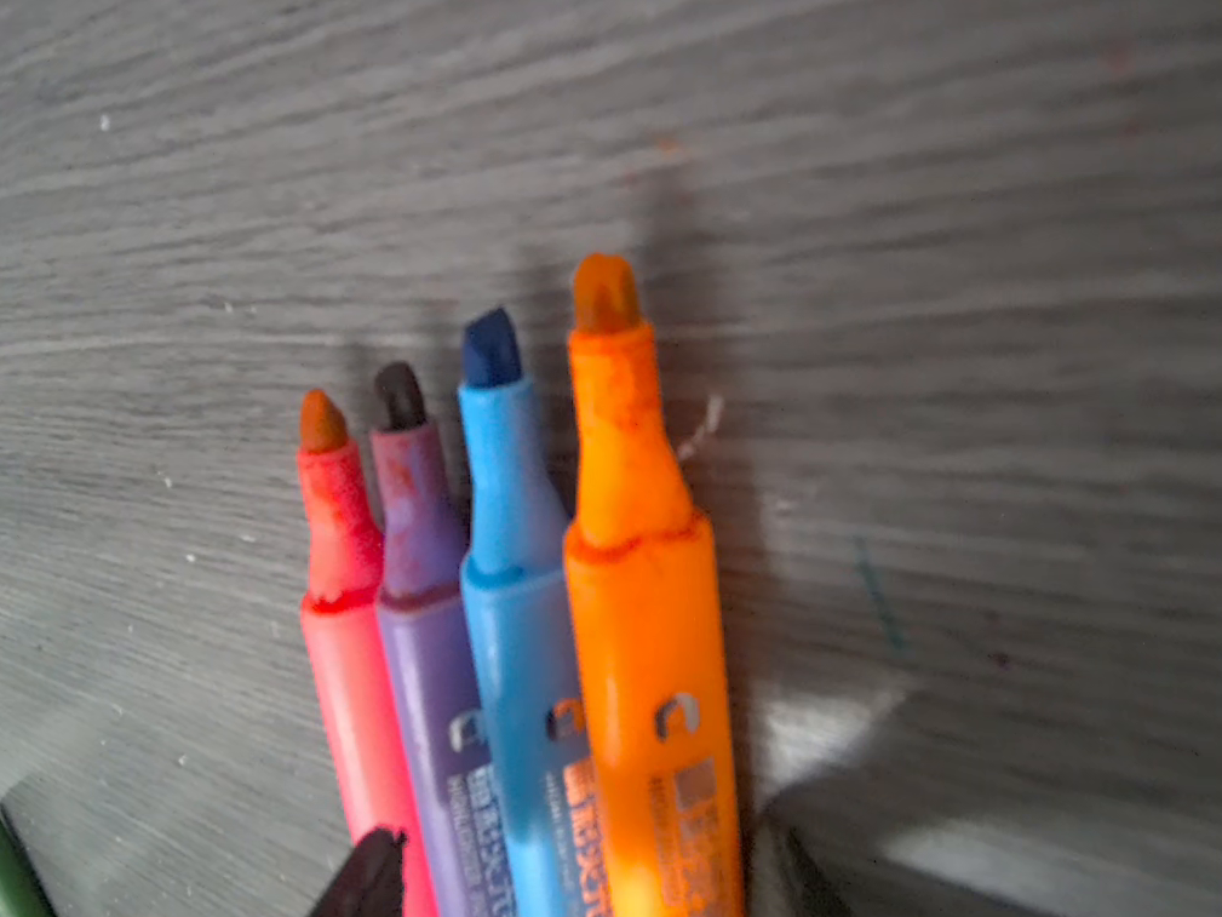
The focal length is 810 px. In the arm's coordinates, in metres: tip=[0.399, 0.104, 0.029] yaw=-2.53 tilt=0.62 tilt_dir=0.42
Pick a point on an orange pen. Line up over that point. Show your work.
Orange pen: at (638, 551)
Spot straight below the gripper: (577, 869)
Gap right in the image ≈ 0.008 m
Gap up in the image ≈ 0.042 m
Image right, in the arm's axes = (cos(yaw), sin(yaw)) = (cos(-2.53), sin(-2.53)) = (-0.819, -0.574)
Image up, in the arm's axes = (-sin(yaw), cos(yaw)) = (0.574, -0.819)
Move = gap right · image right + gap up · image up = 0.008 · (-0.819, -0.574) + 0.042 · (0.574, -0.819) = (0.018, -0.039) m
New position = tip + move = (0.399, 0.104) + (0.018, -0.039) = (0.417, 0.065) m
Distance to move = √(0.018² + (-0.039)²) = 0.043 m
Lined up to begin with (within 0.02 m)? 0.043 ≥ 0.02, so no
